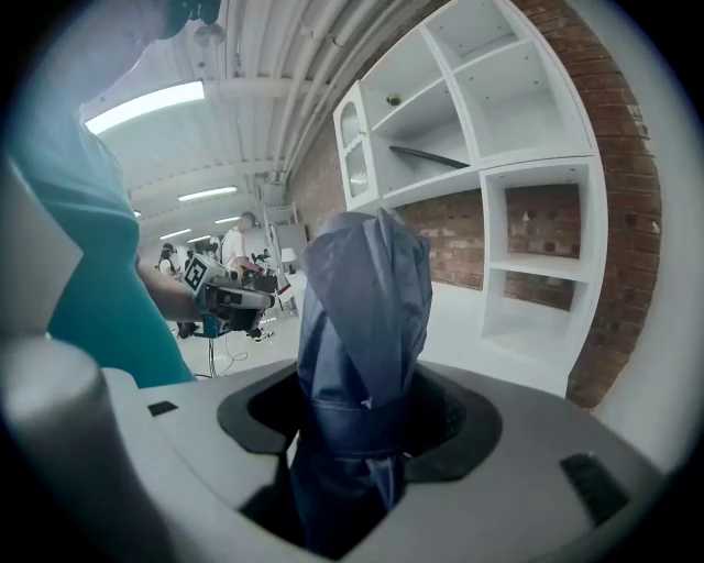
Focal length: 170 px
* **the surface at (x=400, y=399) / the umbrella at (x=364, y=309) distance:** 6 cm
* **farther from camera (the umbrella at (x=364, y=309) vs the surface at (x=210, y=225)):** the surface at (x=210, y=225)
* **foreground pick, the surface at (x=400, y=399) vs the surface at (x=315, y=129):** the surface at (x=400, y=399)
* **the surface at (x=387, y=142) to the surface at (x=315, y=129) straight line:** 169 cm
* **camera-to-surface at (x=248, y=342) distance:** 197 cm
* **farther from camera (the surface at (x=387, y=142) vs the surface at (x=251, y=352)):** the surface at (x=251, y=352)
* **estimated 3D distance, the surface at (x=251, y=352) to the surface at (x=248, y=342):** 29 cm
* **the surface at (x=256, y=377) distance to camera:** 7 cm
